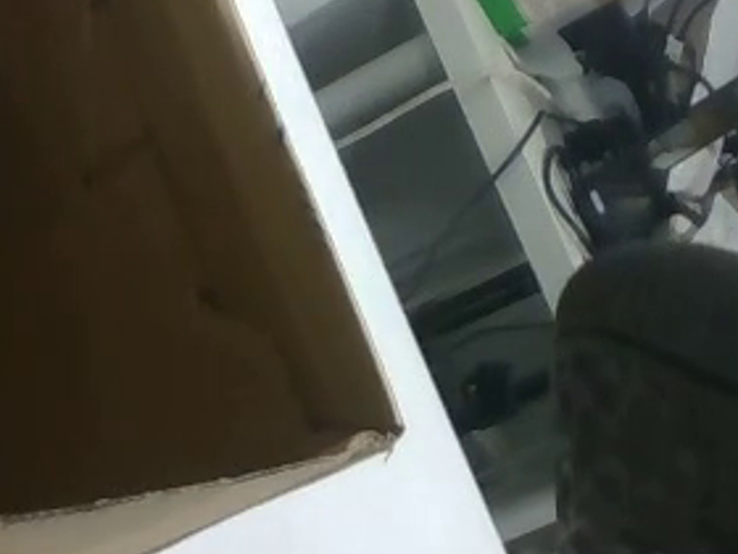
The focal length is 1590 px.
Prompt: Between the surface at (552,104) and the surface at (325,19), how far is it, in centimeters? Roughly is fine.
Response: 23 cm.

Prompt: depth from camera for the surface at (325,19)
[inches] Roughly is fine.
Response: 56 in.

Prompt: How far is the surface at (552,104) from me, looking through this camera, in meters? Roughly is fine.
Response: 1.51 m.

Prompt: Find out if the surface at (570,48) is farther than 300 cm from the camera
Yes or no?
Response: No.

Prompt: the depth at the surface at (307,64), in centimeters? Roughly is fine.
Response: 149 cm.

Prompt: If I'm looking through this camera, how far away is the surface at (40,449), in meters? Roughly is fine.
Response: 0.44 m.

